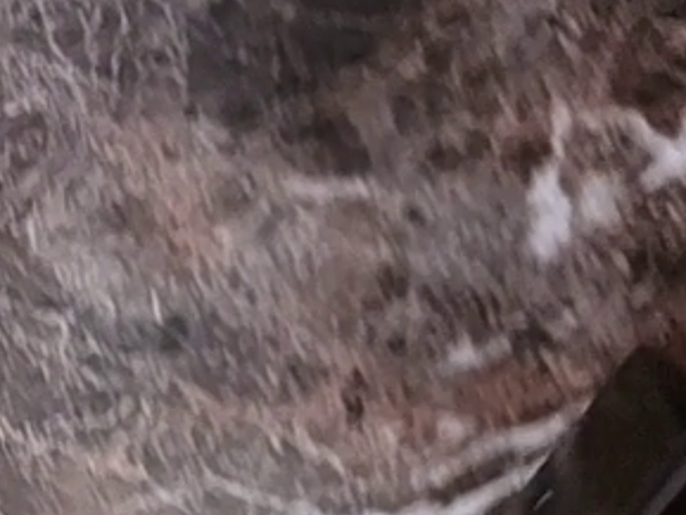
point (x=233, y=473) camera distance	0.168 m.
point (x=402, y=314) depth value	0.154 m.
point (x=305, y=229)–point (x=608, y=373) distance	0.064 m.
point (x=608, y=373) depth value	0.147 m.
depth of point (x=305, y=229)	0.156 m.
